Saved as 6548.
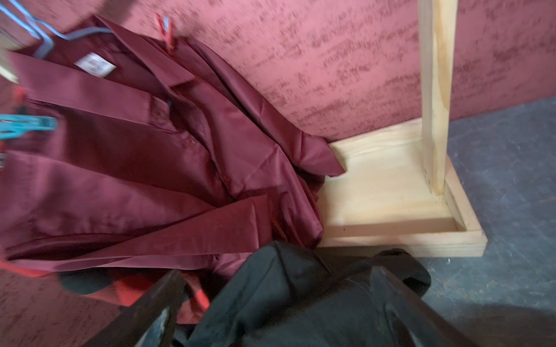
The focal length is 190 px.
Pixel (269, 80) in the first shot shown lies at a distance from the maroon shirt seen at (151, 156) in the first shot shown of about 27.8 centimetres.
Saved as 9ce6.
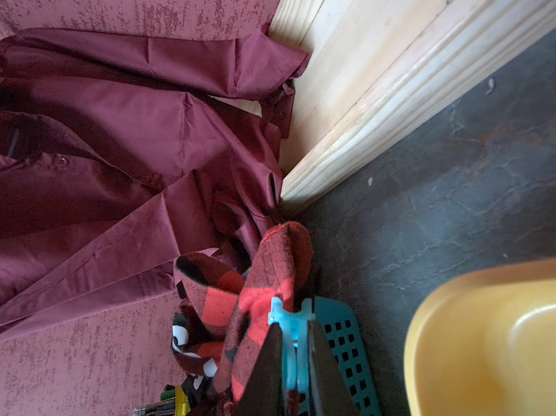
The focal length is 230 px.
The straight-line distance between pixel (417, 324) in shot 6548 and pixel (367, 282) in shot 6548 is 15.8 centimetres.
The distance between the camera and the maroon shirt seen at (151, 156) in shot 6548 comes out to 27.8 centimetres.
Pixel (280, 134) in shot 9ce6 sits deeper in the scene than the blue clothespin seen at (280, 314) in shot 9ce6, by 21.2 centimetres.
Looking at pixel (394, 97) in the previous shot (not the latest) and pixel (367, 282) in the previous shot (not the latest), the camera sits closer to pixel (367, 282) in the previous shot (not the latest).
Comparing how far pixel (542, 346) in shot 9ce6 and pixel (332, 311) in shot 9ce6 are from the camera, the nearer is pixel (542, 346) in shot 9ce6.
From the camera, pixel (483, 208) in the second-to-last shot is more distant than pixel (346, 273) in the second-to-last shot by 7.7 centimetres.
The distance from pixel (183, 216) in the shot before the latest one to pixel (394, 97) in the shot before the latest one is 44.0 centimetres.
